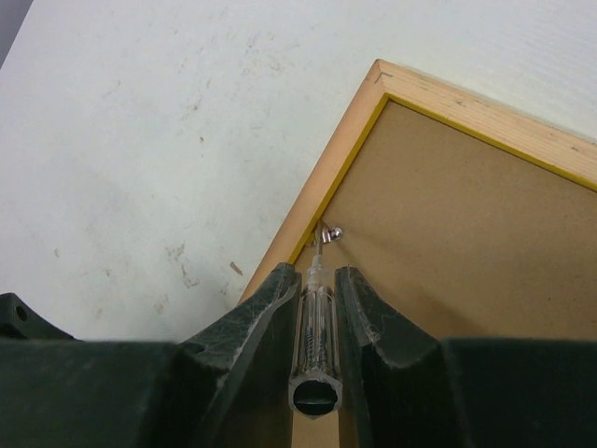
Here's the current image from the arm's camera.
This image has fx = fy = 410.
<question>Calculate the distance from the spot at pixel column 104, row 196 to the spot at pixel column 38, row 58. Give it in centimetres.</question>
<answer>19.5 cm</answer>
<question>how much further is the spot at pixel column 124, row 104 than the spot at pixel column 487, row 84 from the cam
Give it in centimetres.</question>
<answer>14.4 cm</answer>
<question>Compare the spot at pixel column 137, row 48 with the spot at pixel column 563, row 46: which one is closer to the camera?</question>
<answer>the spot at pixel column 563, row 46</answer>
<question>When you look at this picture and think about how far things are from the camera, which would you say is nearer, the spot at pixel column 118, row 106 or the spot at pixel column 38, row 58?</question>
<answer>the spot at pixel column 118, row 106</answer>
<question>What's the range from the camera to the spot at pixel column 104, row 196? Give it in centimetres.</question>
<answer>33.9 cm</answer>
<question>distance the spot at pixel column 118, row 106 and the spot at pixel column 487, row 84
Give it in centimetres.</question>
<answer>28.9 cm</answer>
